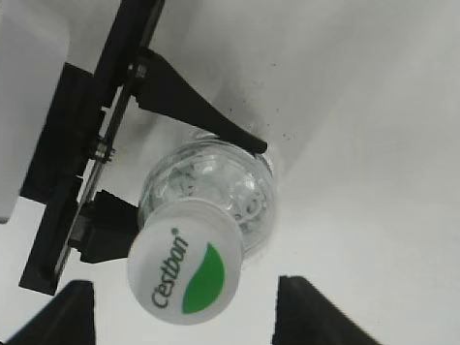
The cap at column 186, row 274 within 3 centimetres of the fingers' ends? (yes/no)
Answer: yes
